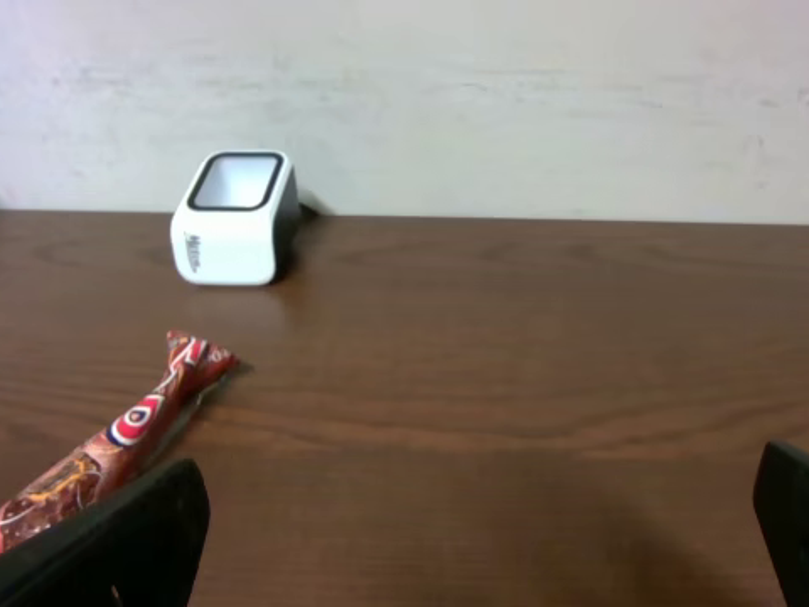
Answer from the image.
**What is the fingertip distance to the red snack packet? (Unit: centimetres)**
25.4 centimeters

